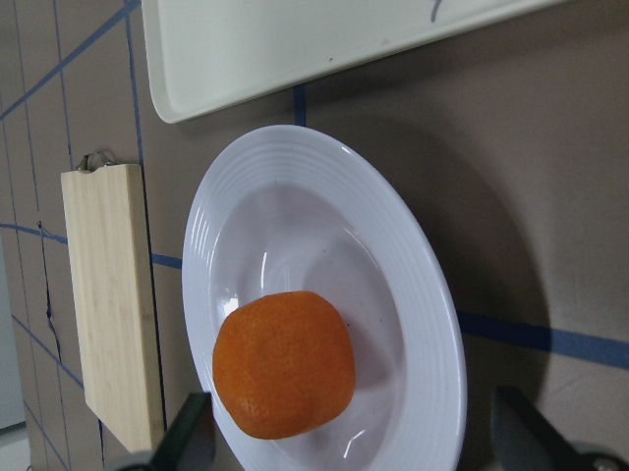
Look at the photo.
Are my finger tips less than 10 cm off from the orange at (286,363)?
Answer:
yep
